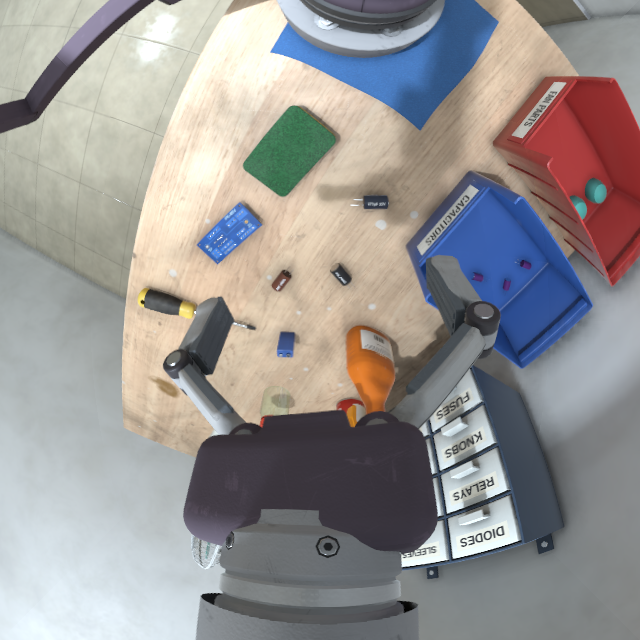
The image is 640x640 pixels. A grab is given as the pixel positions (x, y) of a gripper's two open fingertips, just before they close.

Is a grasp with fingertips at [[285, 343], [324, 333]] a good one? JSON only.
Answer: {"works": false, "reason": "finger_hits_object"}

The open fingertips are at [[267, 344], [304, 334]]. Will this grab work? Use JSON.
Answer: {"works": true}

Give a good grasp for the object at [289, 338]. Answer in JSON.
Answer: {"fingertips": [[269, 332], [304, 349]]}

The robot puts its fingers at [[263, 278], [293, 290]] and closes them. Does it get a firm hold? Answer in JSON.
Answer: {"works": true}

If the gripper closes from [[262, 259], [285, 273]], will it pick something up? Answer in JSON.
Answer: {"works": false, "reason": "finger_hits_object"}

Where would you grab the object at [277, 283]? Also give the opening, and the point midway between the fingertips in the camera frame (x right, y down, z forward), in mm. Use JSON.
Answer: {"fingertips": [[271, 270], [293, 283]], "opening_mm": 39, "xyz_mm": [-54, -63, 421]}

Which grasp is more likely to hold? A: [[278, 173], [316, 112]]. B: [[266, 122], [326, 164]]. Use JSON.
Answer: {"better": "B", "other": "finger_hits_object"}

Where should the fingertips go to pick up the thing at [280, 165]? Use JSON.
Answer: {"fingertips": [[261, 128], [318, 172]]}

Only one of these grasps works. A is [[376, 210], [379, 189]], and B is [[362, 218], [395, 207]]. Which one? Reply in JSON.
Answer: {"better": "A", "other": "slips"}

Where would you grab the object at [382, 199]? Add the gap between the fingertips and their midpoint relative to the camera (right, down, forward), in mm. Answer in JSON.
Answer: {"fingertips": [[374, 214], [375, 185]], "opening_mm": 38, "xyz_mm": [69, -150, 341]}

